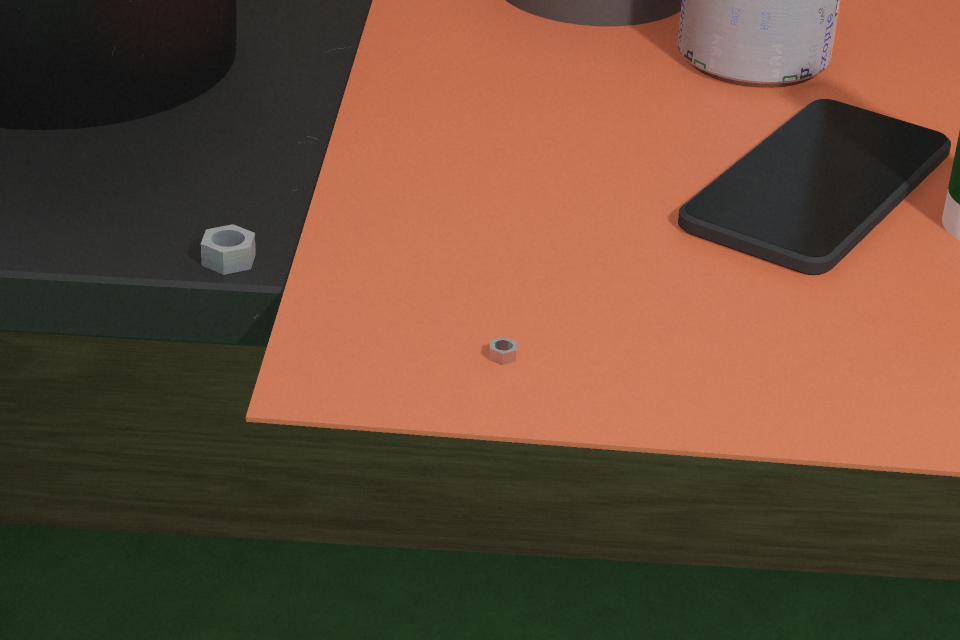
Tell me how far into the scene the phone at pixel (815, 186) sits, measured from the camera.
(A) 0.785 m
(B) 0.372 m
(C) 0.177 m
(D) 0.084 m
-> A
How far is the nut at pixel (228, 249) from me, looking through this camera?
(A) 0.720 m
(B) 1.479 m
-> A
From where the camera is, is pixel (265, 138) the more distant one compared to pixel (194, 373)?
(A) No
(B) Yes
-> A
